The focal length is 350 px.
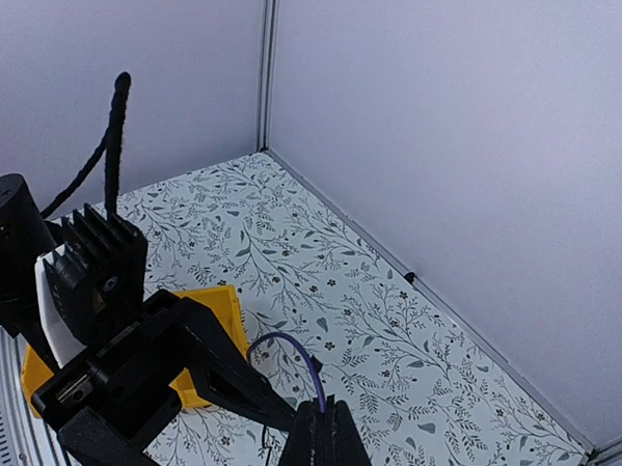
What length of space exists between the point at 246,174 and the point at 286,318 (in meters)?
0.460

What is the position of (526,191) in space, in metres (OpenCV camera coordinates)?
(0.330, -0.064, 0.471)

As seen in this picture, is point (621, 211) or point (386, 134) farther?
point (386, 134)

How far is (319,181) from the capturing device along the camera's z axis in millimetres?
920

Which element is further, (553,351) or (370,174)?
(370,174)

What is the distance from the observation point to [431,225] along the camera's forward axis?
66.0 centimetres

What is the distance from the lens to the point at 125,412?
0.153 m

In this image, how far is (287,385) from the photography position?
0.522m

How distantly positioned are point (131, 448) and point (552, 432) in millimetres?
675

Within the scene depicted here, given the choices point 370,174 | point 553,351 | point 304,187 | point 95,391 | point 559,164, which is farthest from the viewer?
point 304,187

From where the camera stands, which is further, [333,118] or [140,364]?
[333,118]

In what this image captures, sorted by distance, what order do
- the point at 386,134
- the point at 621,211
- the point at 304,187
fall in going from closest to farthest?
the point at 621,211
the point at 386,134
the point at 304,187

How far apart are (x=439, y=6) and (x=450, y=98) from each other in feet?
0.517

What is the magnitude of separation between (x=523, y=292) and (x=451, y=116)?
324 millimetres

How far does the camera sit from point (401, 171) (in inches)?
26.71

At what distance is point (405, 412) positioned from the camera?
0.501 m

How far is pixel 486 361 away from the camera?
1.899 feet

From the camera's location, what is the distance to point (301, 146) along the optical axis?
3.038 feet

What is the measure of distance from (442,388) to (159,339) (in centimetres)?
52.4

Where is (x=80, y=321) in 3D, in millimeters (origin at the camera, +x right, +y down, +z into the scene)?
(-92, 35, 118)

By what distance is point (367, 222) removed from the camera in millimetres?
817

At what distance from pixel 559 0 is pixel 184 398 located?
2.468 ft

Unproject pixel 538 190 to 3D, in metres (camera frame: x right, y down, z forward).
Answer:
(0.340, -0.064, 0.453)
